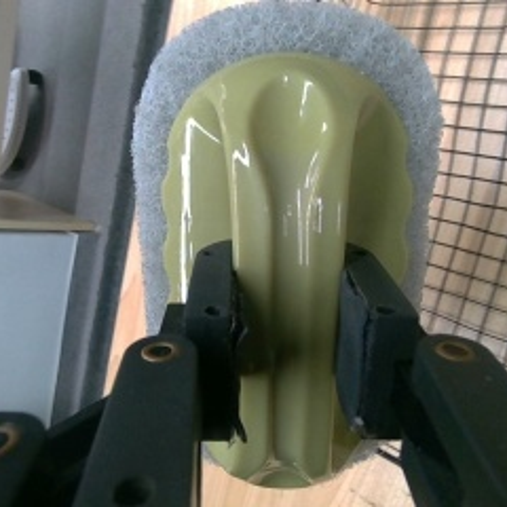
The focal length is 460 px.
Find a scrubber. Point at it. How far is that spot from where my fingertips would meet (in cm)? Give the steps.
Where the fingertips would meet: at (273, 284), depth ~ 11.4 cm
Scrubber: at (288, 121), depth ~ 8.7 cm
Ahead = object depth - fingertip depth = 8.7 - 11.4 = -2.7 cm
Right of the fingertips ~ 0.1 cm
Down from the fingertips ~ -3.3 cm
Total distance = sqrt(ahead**2 + right**2 + down**2) = sqrt((-2.7)**2 + 0.1**2 + (-3.3)**2) = 4.3 cm
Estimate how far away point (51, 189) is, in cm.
164.7
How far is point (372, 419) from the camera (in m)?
0.082
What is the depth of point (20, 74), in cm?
161.6
